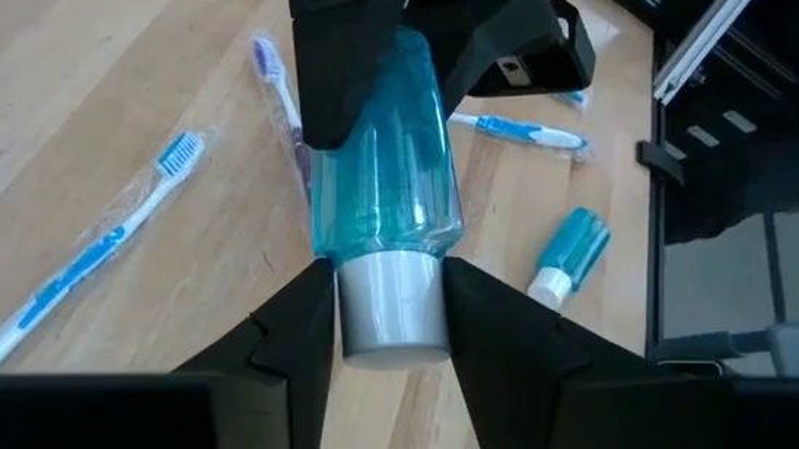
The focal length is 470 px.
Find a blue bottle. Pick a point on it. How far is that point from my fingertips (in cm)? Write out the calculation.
Where the fingertips would meet: pixel (385, 274), depth ~ 11.0 cm
Blue bottle: pixel (388, 228), depth ~ 10.3 cm
Forward = object depth - fingertip depth = 10.3 - 11.0 = -0.7 cm
Right of the fingertips ~ 0.0 cm
Down from the fingertips ~ -1.1 cm
Straight-line distance = sqrt(forward**2 + right**2 + down**2) = sqrt((-0.7)**2 + 0.0**2 + (-1.1)**2) = 1.3 cm
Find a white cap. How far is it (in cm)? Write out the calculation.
Pixel: (391, 298)
Edges: (387, 253), (398, 369)
Span in the image = sqrt((398 - 387)**2 + (369 - 253)**2) = 117 px
Real span ~ 2.5 cm
Distance = focal length * real span / span in the image = 470 * 2.5 / 117 = 10.0 cm
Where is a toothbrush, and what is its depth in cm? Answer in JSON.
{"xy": [178, 159], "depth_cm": 25.7}
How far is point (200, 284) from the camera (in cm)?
24.7
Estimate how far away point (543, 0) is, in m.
0.142
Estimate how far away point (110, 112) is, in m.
0.262
